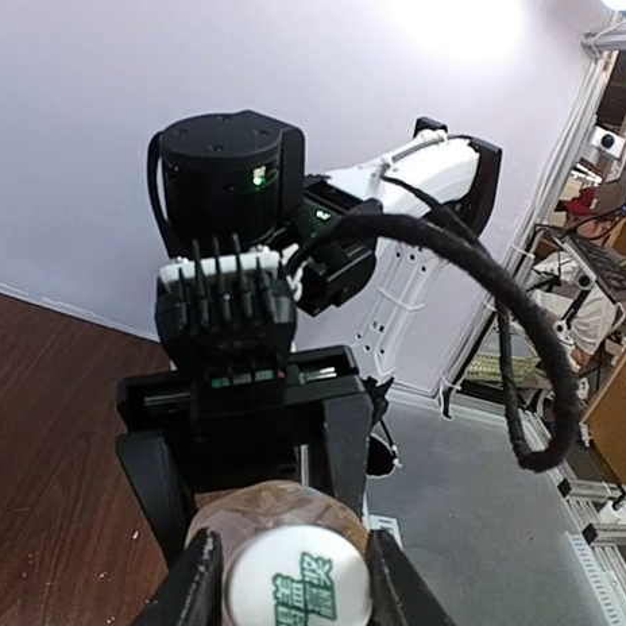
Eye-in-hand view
How far apart sideways are the gripper tips and the white cap, and in what direction? right: 0.1 cm
Operator question: how far should I jog the arm left/right and up/down to center on the bottle? left: 0.0 cm, then up: 1.3 cm
Looking at this photo, what's the depth of the bottle? around 8.1 cm
